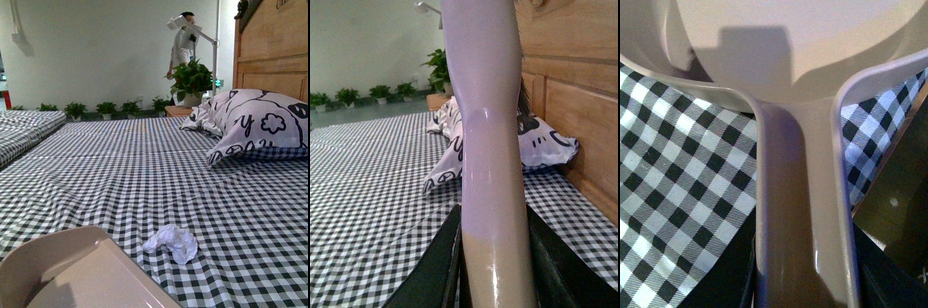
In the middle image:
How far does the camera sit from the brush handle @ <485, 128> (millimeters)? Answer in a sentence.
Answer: The depth of the brush handle @ <485, 128> is 101 mm.
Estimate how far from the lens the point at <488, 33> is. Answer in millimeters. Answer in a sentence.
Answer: From where the picture was taken, the point at <488, 33> is about 114 mm away.
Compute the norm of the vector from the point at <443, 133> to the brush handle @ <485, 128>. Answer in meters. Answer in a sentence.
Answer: A string stretched from the point at <443, 133> to the brush handle @ <485, 128> would measure 0.944 m.
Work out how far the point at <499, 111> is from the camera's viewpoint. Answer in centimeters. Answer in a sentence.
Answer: The depth of the point at <499, 111> is 10.5 cm.
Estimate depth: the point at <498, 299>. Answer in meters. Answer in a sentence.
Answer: The z-distance from the camera to the point at <498, 299> is 0.073 m.
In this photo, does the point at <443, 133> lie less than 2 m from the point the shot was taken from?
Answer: yes
